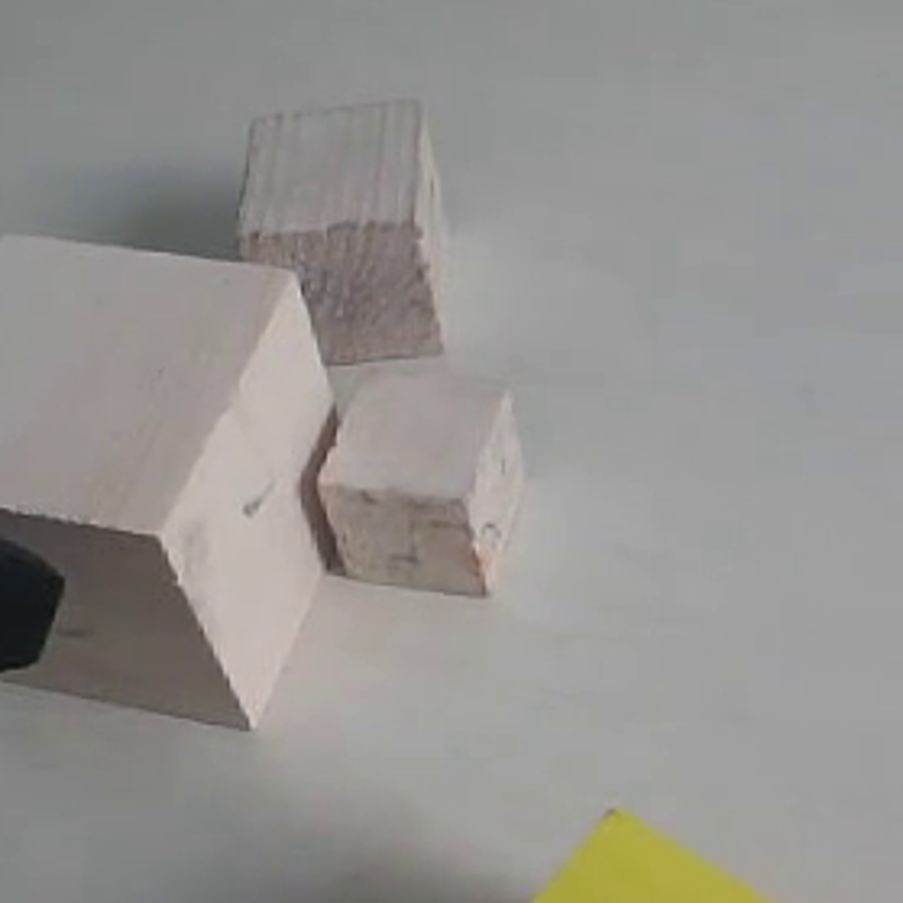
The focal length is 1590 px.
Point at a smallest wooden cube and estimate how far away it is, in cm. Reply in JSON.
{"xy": [419, 477], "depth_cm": 38.2}
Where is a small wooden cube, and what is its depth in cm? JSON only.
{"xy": [341, 221], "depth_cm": 41.9}
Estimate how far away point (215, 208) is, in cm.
50.5
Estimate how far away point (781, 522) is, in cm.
40.8
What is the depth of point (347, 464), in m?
0.387
